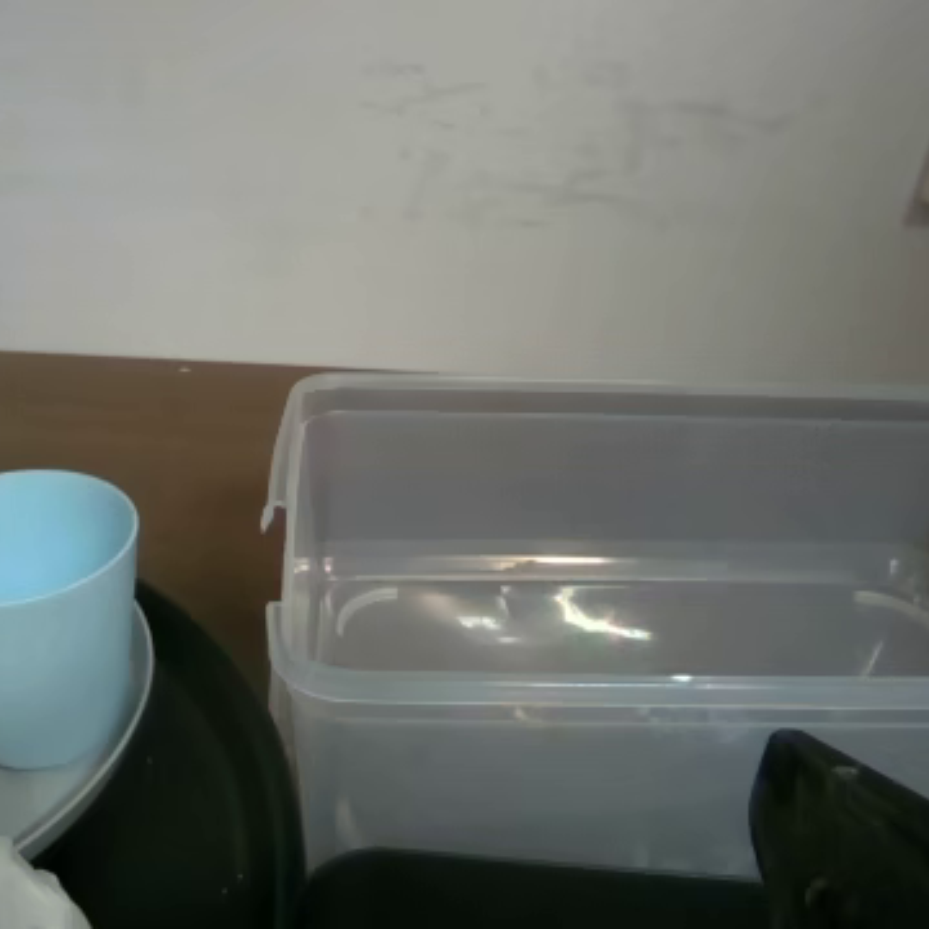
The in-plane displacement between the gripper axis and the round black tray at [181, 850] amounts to 5 centimetres to the left and 15 centimetres down.
